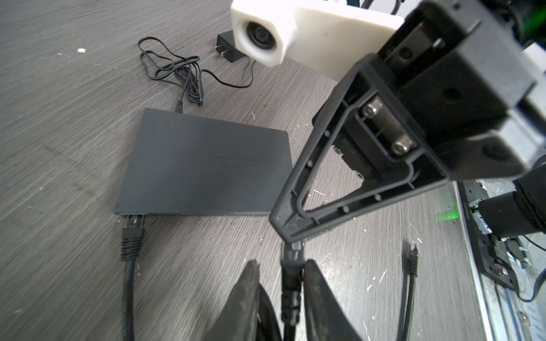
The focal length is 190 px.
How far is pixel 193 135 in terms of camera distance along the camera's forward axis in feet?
0.655

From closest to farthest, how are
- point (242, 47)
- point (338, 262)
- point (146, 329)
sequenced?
1. point (242, 47)
2. point (146, 329)
3. point (338, 262)

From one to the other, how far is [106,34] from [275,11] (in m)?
0.289

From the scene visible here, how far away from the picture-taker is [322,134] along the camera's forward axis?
0.290ft

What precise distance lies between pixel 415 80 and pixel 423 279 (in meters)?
0.284

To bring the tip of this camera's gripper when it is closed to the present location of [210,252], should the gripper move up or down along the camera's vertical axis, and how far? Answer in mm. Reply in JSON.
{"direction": "down", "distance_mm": 27}

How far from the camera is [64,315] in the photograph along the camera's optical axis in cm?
12.9

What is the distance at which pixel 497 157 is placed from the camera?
0.067 meters

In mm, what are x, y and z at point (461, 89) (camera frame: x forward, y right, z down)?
(68, 65, -25)

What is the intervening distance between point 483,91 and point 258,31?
102 mm

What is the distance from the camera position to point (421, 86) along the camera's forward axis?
78 mm

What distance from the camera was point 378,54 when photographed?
9.1cm

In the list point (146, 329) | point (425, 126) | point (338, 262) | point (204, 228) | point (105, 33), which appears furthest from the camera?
point (105, 33)

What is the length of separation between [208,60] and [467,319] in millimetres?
496

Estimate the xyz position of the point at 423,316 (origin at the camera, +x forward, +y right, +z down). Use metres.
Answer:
(0.227, 0.171, 0.172)

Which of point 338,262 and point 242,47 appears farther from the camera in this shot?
point 338,262

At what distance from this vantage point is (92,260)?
0.146 meters

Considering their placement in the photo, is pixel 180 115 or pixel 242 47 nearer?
pixel 242 47

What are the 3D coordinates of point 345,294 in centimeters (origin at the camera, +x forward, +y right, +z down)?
(20.5, 7.1, 13.3)

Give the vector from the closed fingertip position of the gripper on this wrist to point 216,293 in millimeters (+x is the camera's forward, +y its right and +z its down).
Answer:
(70, -53, 55)

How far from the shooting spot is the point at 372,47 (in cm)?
9.9

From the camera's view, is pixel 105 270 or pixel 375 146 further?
pixel 105 270

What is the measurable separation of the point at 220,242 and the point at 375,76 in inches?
6.99

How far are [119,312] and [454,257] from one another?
417mm

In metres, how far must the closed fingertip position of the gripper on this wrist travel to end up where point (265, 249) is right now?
0.108

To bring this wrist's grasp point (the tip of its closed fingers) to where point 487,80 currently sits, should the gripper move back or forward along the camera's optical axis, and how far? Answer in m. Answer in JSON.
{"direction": "back", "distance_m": 0.032}

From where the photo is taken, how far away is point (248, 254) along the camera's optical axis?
0.188 meters
